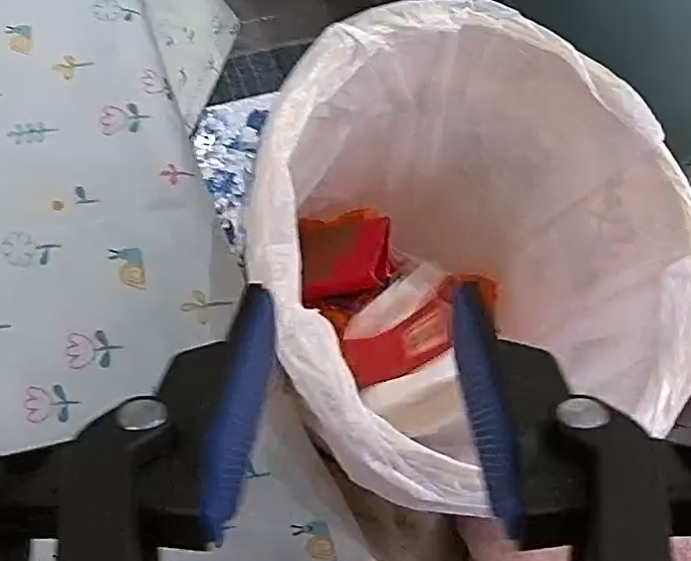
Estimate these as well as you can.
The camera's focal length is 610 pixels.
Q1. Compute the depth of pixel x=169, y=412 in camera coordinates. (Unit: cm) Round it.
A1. Around 9 cm.

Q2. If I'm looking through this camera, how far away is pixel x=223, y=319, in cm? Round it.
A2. 25 cm or so.

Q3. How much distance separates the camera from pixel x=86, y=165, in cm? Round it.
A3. It's about 26 cm away.

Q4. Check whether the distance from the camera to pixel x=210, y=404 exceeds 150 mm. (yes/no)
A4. no

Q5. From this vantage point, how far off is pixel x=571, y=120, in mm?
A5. It's 349 mm away.

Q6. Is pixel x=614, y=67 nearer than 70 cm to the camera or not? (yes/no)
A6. yes

